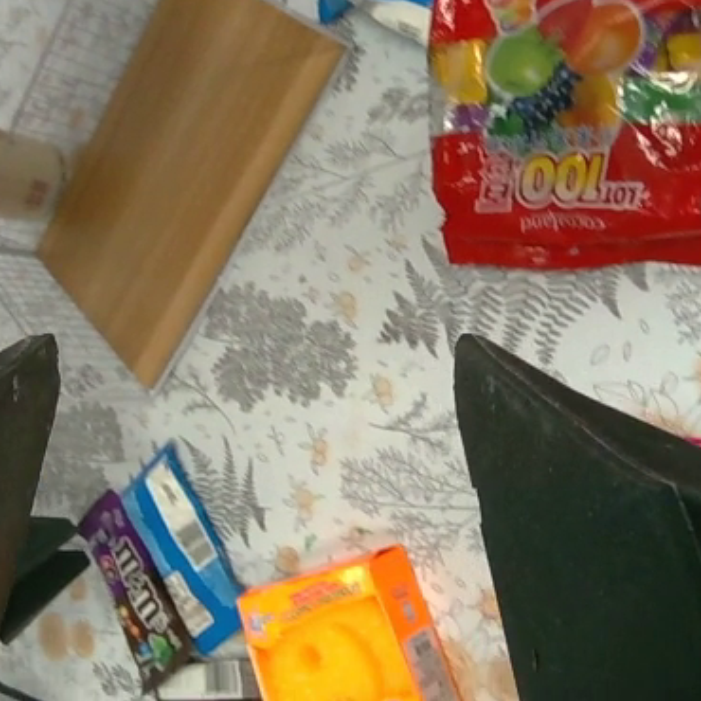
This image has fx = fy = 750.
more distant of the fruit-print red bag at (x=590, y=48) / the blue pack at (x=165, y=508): blue pack
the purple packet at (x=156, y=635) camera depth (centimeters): 53.1
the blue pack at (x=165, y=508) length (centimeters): 12.8
